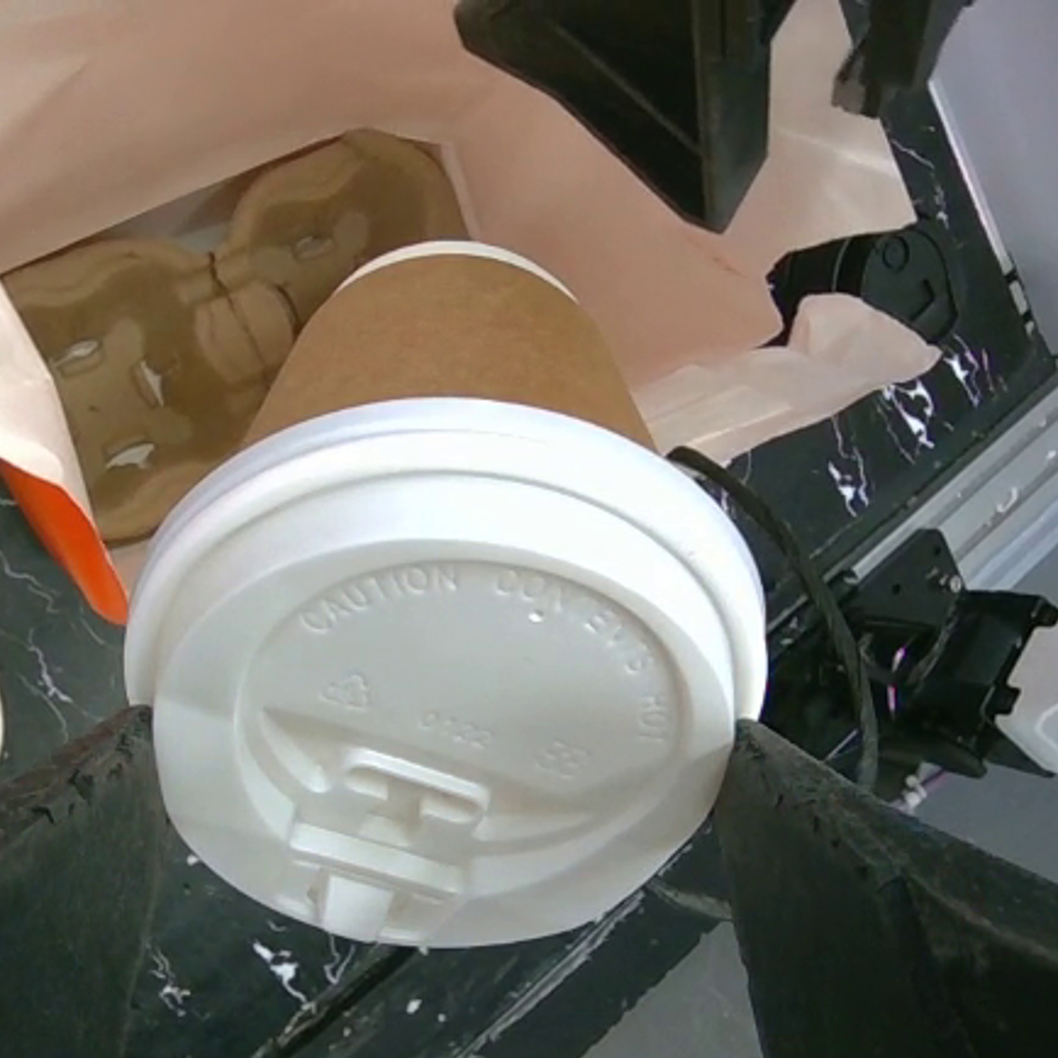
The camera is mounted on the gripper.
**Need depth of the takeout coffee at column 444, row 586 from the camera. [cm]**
12.2 cm

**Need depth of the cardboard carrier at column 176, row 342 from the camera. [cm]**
42.4 cm

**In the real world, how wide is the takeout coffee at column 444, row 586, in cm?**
8.1 cm

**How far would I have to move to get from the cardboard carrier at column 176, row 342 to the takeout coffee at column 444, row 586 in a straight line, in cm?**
33.8 cm

